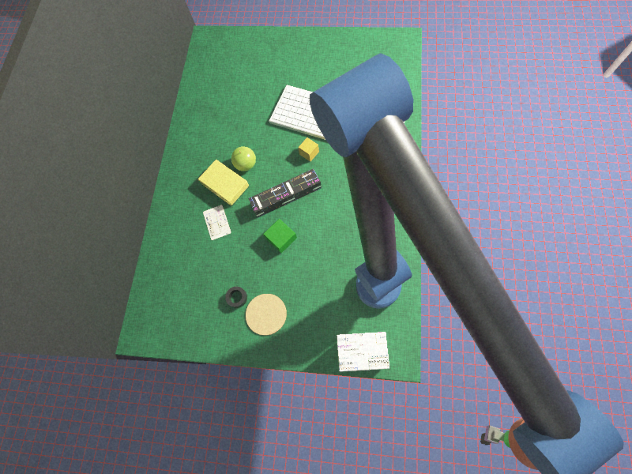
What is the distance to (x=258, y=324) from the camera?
36.89 inches

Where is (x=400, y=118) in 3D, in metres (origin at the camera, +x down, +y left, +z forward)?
(-0.130, -0.093, 0.435)

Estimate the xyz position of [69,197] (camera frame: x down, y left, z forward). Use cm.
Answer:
(-7.7, 47.5, 76.0)

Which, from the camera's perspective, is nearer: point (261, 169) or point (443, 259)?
point (443, 259)

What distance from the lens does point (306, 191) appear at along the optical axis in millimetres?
1021

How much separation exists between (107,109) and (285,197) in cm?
44.0

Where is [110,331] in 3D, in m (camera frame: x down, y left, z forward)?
(0.220, 0.477, 0.920)

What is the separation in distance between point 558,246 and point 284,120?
4.070 ft

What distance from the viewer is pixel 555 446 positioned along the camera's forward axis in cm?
45.8

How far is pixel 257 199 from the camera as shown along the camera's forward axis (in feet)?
3.30

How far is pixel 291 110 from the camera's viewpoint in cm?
111.1

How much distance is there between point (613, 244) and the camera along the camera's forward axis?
1.59m

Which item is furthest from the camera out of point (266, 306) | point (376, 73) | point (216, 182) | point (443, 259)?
point (216, 182)

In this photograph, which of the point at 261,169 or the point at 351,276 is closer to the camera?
the point at 351,276

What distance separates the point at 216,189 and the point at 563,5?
81.92 inches

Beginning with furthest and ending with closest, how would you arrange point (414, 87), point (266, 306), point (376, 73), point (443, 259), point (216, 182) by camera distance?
point (414, 87)
point (216, 182)
point (266, 306)
point (443, 259)
point (376, 73)

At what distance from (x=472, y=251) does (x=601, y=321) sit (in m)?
1.43

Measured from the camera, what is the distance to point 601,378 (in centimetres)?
143.8

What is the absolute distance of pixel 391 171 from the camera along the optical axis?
42.7 centimetres

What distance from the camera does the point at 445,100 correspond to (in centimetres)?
186.8

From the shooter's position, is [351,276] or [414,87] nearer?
[351,276]

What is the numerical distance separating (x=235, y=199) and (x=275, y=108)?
294 millimetres

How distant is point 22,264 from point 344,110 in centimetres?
60.8
